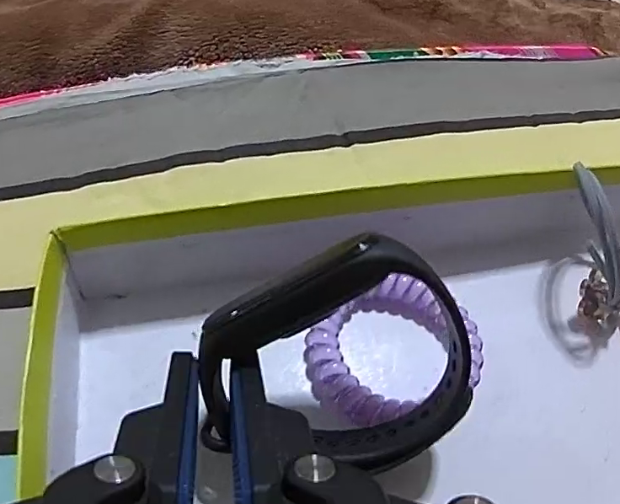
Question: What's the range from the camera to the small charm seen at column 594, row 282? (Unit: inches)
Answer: The camera is 6.3 inches from the small charm seen at column 594, row 282.

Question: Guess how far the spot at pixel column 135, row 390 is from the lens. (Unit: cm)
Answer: Depth: 13.9 centimetres.

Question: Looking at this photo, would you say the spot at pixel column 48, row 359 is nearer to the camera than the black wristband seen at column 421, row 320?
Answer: yes

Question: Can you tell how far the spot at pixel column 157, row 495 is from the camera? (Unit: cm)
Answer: Approximately 7.0 centimetres.

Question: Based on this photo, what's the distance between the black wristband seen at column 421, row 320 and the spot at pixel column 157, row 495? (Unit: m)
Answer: That's roughly 0.107 metres.

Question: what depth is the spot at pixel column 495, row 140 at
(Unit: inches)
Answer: I'd estimate 8.8 inches.

